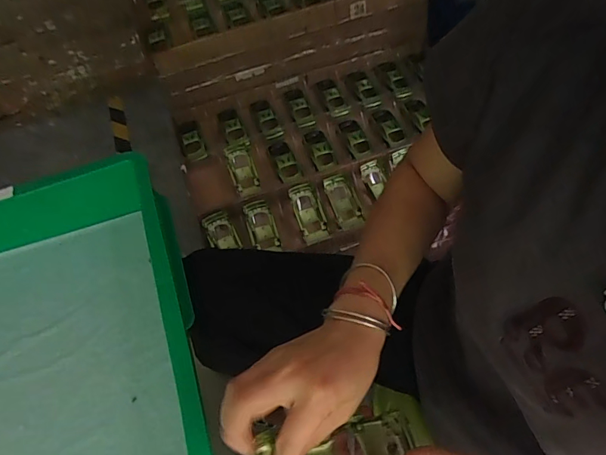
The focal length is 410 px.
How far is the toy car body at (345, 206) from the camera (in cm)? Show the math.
Edge pixels: (333, 176), (353, 227)
True size ≈ 11.2 cm
Size in the image = √((353 − 333)² + (227 − 176)²) = 55 px
Depth = focal length × true size / size in the image = 410 × 11.2 / 55 = 83.5 cm
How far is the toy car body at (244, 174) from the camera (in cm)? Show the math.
Edge pixels: (233, 146), (250, 194)
True size ≈ 10.9 cm
Size in the image = √((250 − 233)² + (194 − 146)²) = 51 px
Depth = focal length × true size / size in the image = 410 × 10.9 / 51 = 87.6 cm
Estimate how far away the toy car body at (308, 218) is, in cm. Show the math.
Edge pixels: (299, 184), (319, 242)
True size ≈ 12.0 cm
Size in the image = √((319 − 299)² + (242 − 184)²) = 61 px
Depth = focal length × true size / size in the image = 410 × 12.0 / 61 = 80.7 cm
